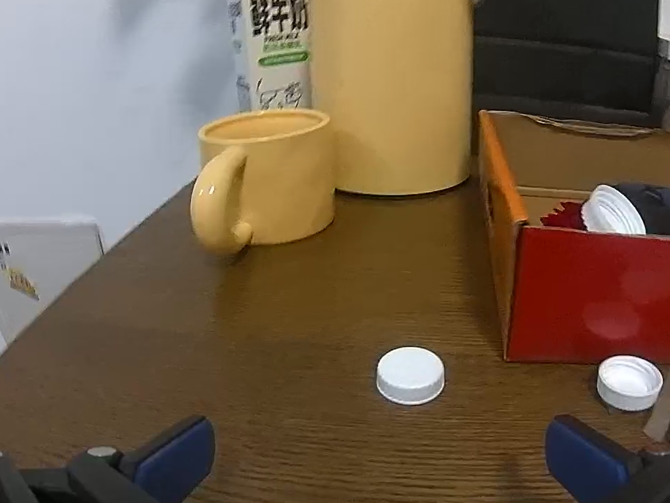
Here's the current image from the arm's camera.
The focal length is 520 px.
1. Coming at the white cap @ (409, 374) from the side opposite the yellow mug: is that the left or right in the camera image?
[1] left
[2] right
2
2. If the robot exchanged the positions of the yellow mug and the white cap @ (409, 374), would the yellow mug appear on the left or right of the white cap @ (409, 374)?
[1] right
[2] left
1
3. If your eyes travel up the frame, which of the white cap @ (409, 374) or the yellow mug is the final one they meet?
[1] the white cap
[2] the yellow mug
2
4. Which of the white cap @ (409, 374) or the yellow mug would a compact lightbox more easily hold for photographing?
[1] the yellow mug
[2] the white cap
2
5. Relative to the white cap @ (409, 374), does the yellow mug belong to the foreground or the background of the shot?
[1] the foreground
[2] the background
2
